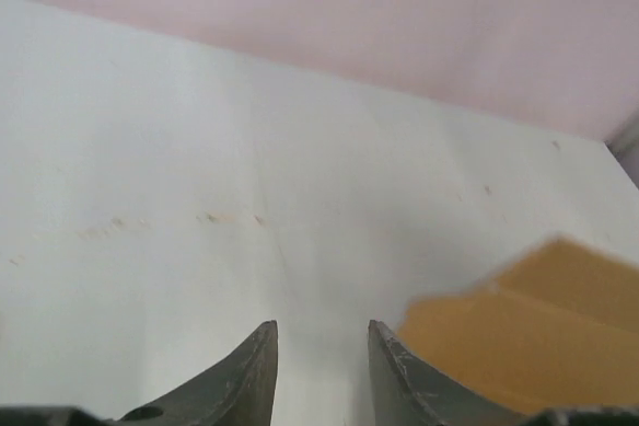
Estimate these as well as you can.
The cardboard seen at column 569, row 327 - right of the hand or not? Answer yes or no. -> yes
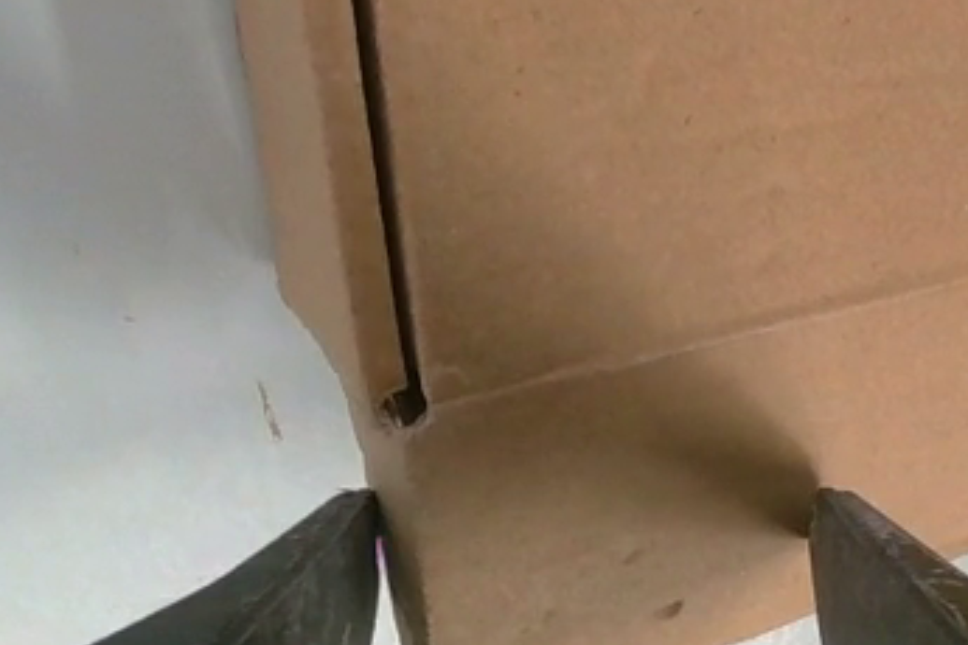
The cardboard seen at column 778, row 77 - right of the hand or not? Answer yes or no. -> yes
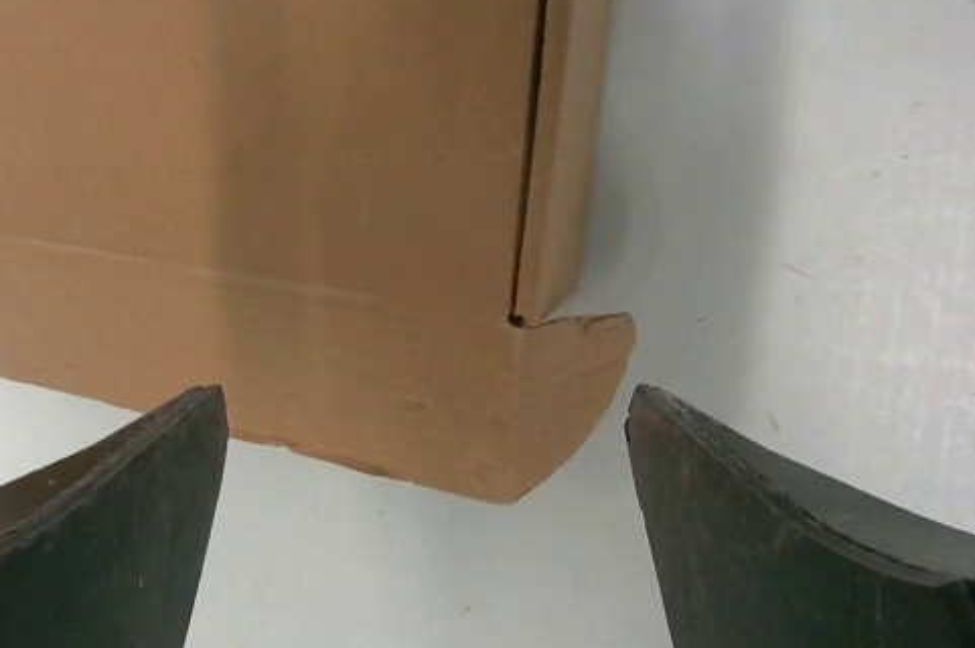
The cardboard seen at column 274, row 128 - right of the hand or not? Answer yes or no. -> no
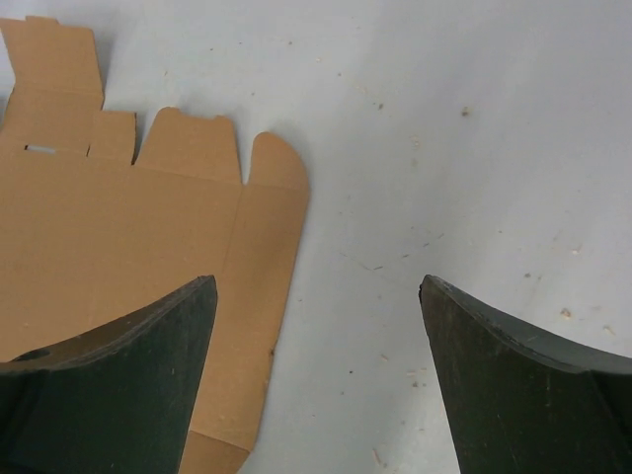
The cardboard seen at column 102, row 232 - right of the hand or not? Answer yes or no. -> no
